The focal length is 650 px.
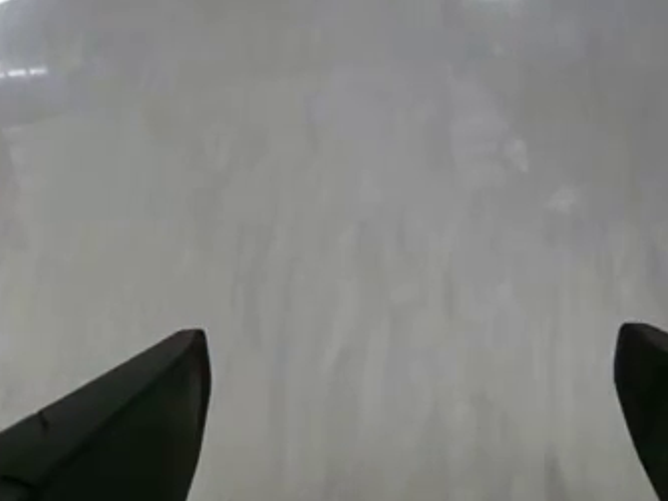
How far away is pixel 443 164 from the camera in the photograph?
8.20 inches

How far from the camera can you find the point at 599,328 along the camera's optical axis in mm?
175

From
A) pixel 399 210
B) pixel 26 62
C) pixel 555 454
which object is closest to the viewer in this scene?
pixel 555 454

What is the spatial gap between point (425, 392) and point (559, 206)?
0.230 ft

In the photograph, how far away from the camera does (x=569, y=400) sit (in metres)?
0.168

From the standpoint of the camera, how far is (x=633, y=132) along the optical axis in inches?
7.87

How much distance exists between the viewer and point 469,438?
16.9 centimetres

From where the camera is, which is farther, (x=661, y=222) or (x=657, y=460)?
(x=661, y=222)

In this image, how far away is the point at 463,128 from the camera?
0.213 meters

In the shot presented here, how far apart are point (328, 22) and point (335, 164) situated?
66 mm

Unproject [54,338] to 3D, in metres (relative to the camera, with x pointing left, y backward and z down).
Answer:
(0.090, -0.208, 0.028)

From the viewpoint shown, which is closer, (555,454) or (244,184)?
(555,454)

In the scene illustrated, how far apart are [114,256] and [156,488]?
0.477 feet

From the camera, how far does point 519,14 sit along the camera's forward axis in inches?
9.07

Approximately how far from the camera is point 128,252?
0.713 feet

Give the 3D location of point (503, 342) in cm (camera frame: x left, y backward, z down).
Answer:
(-4.8, -17.9, 2.6)

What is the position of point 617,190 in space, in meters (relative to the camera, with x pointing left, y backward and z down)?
(-0.086, -0.192, -0.018)

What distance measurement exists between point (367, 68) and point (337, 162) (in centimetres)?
4.1

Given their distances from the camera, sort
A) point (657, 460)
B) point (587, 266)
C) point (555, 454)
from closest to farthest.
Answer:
point (657, 460)
point (555, 454)
point (587, 266)

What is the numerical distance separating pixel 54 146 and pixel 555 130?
0.181 metres

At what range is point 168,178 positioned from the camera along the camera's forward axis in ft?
0.749

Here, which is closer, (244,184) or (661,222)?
(661,222)

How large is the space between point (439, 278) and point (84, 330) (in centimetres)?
11.4
